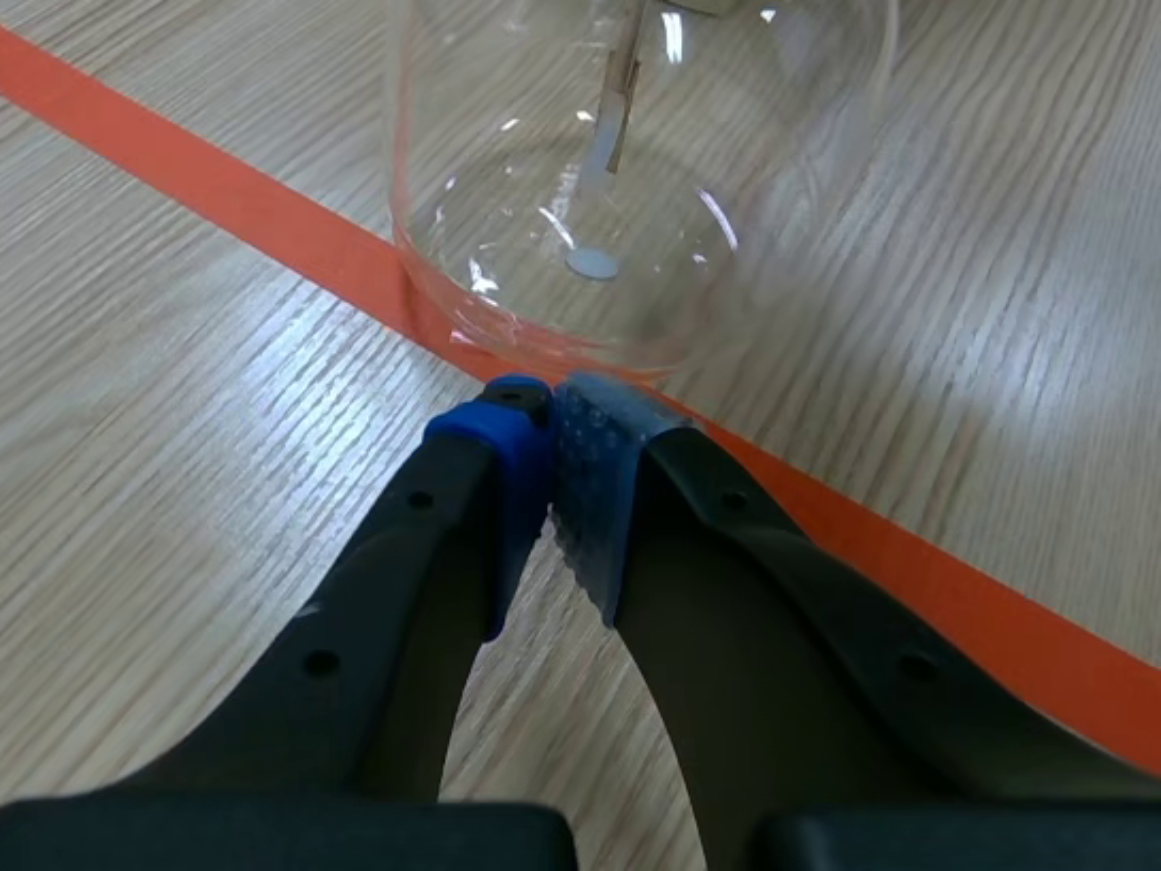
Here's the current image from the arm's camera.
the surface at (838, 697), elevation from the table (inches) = 3.3
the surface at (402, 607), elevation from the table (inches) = 3.1
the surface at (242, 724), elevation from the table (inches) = 3.4
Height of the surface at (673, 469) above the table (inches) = 2.6
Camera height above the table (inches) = 6.0
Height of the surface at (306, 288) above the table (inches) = 0.0
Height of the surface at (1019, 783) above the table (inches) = 3.7
